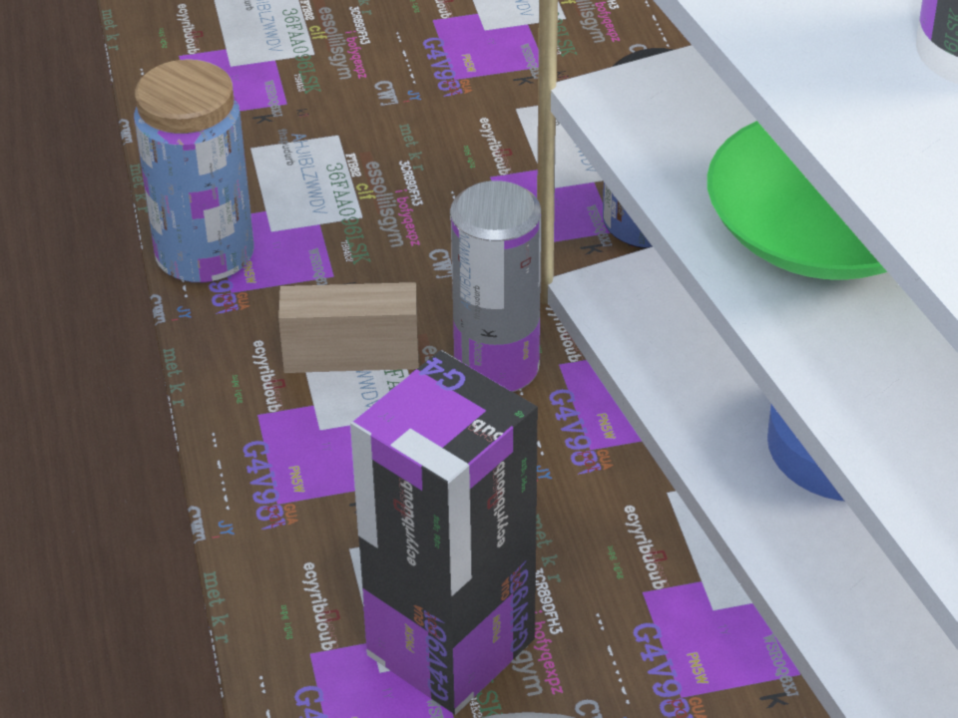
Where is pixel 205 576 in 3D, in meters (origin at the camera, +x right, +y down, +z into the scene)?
(-0.157, 0.125, 1.260)

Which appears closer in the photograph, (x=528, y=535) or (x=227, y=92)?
(x=528, y=535)

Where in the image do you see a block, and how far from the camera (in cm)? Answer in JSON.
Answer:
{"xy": [348, 327], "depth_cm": 135.4}

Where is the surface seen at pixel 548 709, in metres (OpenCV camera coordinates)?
(0.038, 0.190, 1.190)

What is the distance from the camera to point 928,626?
1.208 m

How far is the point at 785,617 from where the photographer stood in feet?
3.981

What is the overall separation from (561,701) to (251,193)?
0.477 metres

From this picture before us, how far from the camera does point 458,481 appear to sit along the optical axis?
1066mm

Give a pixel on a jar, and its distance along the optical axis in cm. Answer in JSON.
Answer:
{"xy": [194, 171], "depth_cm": 136.9}

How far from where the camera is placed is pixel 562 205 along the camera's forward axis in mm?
1494

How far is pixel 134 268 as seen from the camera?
101.19 inches

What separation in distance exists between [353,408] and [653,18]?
0.460 metres

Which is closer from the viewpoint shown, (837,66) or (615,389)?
(837,66)

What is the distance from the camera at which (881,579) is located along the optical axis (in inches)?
48.51

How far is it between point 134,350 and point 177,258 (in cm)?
106.6

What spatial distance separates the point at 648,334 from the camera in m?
1.378

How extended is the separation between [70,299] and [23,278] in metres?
0.070

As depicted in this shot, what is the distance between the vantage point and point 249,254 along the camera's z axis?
4.748 feet

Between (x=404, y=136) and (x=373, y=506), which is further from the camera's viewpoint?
(x=404, y=136)
